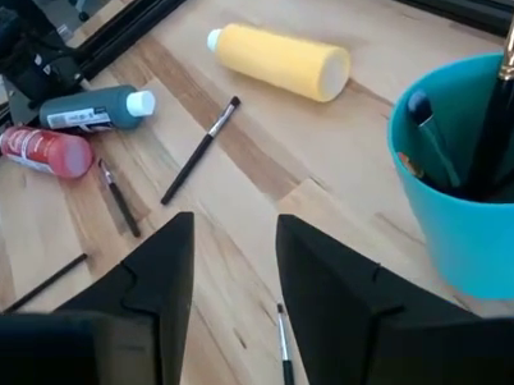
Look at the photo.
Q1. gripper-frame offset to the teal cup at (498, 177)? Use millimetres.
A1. right: 136, then down: 23, then forward: 90

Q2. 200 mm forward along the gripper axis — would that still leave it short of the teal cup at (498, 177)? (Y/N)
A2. N

